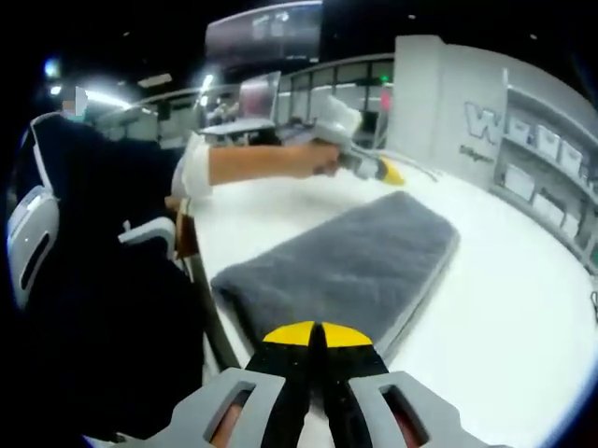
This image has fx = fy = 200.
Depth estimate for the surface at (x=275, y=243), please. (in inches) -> Approximately 10.6in
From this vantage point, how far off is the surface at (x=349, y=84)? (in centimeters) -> Approximately 336.0cm
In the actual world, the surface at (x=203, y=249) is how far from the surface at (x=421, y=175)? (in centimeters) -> Approximately 82.1cm
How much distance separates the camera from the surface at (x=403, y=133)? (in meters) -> Approximately 2.340m
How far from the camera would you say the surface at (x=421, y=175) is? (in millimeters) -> Approximately 719mm
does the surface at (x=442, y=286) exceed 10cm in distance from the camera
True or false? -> True
